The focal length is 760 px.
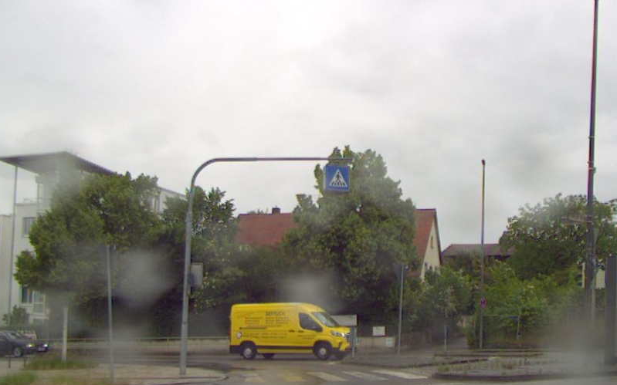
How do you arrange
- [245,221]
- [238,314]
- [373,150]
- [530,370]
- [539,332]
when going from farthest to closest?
[245,221] → [373,150] → [539,332] → [238,314] → [530,370]

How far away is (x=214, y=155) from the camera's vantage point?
23662mm

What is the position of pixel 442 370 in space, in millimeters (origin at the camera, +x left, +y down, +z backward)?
(-3109, 3971, -17452)

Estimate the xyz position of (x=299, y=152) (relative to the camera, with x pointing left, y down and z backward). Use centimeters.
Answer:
(32, -117, -2390)

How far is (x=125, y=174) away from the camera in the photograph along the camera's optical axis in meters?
52.4

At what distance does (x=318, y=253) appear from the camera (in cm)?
4235

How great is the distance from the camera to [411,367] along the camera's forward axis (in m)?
19.9

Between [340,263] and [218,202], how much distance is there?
26.8m

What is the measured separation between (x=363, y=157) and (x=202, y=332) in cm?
1453

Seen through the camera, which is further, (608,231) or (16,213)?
(608,231)

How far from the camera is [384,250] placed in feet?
145

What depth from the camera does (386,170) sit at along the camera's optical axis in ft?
153

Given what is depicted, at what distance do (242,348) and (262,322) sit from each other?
1598mm

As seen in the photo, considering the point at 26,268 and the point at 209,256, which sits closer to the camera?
the point at 26,268

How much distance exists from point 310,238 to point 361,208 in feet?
14.0

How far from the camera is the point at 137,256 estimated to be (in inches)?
1918

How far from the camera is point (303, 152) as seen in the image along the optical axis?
24.0m

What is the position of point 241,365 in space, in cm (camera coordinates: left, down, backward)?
(310, 757, -3409)

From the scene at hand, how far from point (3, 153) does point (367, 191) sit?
40.3m

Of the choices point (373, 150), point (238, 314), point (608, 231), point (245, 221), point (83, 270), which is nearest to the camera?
point (83, 270)

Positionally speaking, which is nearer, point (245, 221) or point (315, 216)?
point (315, 216)

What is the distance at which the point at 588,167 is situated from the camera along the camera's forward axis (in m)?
21.0

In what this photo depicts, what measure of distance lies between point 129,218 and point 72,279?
23.2 meters
